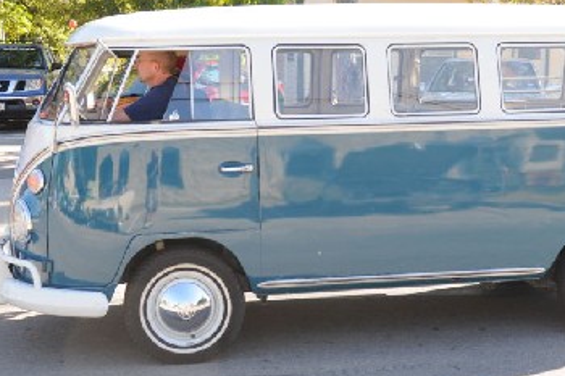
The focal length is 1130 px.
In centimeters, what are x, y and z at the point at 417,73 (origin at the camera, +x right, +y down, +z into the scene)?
(84, -71, 702)

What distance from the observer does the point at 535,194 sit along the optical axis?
23.4 ft

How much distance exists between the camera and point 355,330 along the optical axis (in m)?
7.70

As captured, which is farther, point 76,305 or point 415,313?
point 415,313

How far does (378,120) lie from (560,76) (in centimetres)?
126

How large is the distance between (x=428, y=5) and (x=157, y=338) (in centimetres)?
274

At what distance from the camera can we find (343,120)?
6911 millimetres

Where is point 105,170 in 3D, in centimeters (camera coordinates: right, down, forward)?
(-103, -10, 666)

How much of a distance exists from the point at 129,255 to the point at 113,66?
1132 mm

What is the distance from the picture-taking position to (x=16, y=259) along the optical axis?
6.82 metres

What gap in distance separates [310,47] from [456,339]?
2150 millimetres

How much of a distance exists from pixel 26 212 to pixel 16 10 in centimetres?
2976

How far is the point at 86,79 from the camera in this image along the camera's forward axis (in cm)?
683

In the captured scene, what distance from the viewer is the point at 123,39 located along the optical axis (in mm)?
6775

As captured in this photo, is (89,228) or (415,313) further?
(415,313)

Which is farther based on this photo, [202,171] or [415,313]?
[415,313]

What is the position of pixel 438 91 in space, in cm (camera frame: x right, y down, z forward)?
(97, -60, 705)

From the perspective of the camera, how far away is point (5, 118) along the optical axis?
76.3 ft

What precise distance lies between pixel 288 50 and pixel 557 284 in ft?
7.89

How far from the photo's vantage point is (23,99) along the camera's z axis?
75.9 ft

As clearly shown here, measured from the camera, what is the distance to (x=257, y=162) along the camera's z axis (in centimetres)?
681
